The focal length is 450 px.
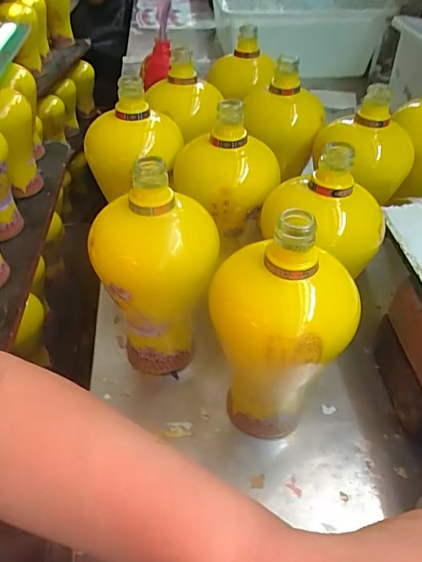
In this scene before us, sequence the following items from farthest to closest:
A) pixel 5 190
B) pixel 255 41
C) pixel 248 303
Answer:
pixel 5 190
pixel 255 41
pixel 248 303

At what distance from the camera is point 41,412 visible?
0.268m

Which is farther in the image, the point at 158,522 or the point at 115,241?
the point at 115,241

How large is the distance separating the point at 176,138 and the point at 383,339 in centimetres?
30.8

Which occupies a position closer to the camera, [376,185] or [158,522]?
[158,522]

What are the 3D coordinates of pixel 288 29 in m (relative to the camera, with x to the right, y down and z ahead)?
(0.140, -0.456, 0.819)

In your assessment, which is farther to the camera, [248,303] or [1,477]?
[248,303]

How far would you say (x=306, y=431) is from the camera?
16.17 inches

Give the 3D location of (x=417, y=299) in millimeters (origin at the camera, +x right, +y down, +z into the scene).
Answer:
(175, 16, 384)

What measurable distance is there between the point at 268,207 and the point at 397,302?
0.484 ft

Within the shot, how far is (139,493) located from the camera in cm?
22.6

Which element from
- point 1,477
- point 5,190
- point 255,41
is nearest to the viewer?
point 1,477

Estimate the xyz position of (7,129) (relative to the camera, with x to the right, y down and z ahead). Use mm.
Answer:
(-314, -234, 698)

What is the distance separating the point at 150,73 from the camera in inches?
29.32

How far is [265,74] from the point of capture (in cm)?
65.5

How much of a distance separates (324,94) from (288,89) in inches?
16.88

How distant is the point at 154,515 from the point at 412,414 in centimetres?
27.0

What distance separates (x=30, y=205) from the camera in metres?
0.766

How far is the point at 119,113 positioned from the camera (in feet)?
1.507

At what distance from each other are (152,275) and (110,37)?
112.2 centimetres

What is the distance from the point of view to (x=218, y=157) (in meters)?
0.439

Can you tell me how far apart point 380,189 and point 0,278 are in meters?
0.516

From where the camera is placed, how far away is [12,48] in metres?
0.613
